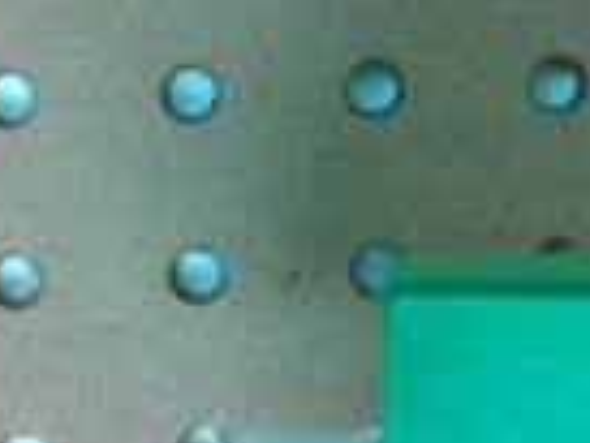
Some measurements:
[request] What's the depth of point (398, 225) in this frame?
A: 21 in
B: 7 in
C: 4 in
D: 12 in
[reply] B: 7 in
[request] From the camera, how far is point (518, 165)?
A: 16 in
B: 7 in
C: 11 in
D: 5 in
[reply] B: 7 in
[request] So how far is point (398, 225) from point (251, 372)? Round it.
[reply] 1 in
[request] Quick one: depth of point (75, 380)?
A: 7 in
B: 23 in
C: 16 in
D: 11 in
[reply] A: 7 in
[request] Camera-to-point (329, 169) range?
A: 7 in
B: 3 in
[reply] A: 7 in
